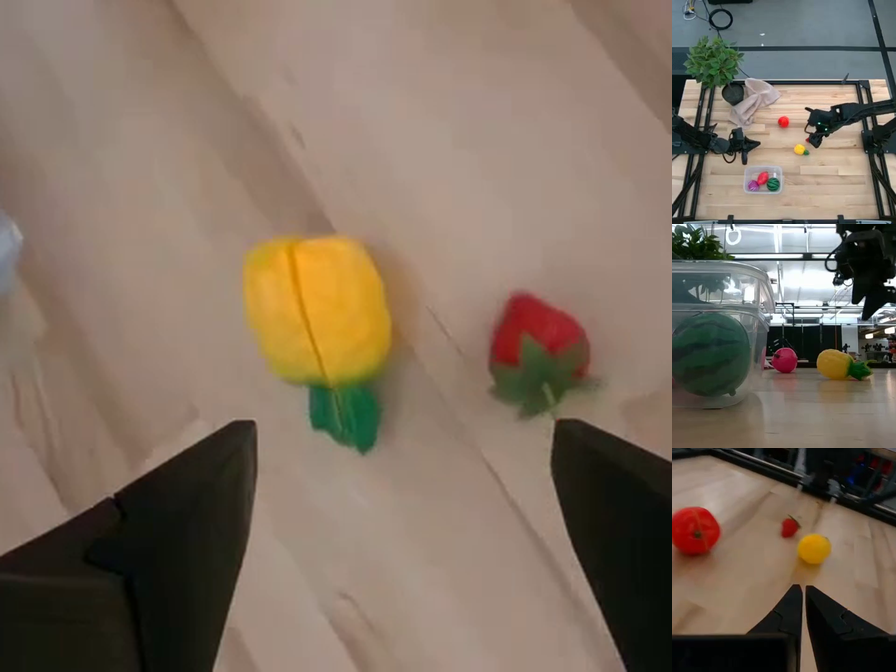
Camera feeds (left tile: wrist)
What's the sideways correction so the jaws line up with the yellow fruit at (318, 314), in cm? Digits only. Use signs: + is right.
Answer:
-2.3
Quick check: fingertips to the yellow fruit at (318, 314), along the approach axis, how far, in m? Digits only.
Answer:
0.088
